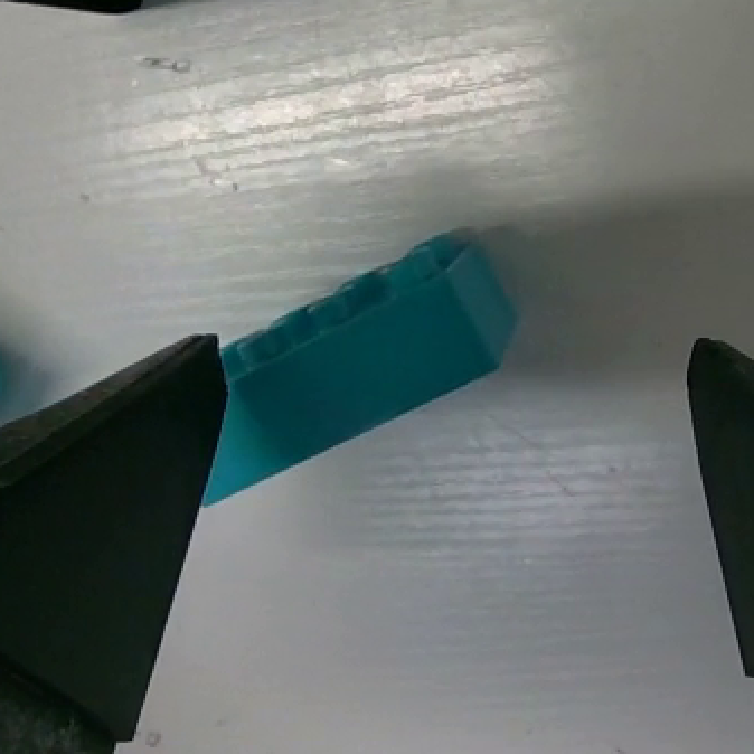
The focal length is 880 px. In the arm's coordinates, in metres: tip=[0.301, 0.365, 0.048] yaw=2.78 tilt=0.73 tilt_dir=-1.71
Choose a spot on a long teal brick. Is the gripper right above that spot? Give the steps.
Long teal brick: pixel (352, 356)
Going straight down, the gripper lands at: (453, 362)
Offset right in the image ≈ -0.018 m
Offset up in the image ≈ 0.001 m
Image right, in the arm's axes = (cos(yaw), sin(yaw)) = (cos(2.78), sin(2.78)) = (-0.935, 0.354)
Image up, in the arm's axes = (-sin(yaw), cos(yaw)) = (-0.354, -0.935)
Move = offset right × image right + offset up × image up = -0.018 × (-0.935, 0.354) + 0.001 × (-0.354, -0.935) = (0.016, -0.007) m
New position = tip + move = (0.301, 0.365) + (0.016, -0.007) = (0.317, 0.358) m
Distance to move = √(0.016² + (-0.007)²) = 0.017 m
Lined up (within 0.02 m)? 0.017 < 0.02, so yes
